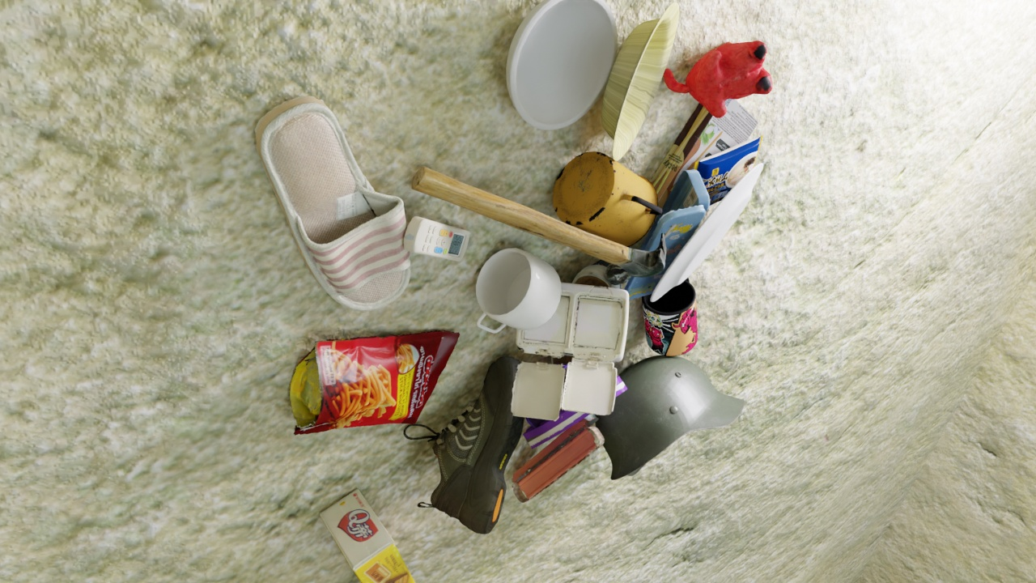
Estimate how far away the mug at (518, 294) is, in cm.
92.9
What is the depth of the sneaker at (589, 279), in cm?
108.2
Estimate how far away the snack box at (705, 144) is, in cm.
105.3
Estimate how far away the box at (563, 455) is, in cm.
116.6
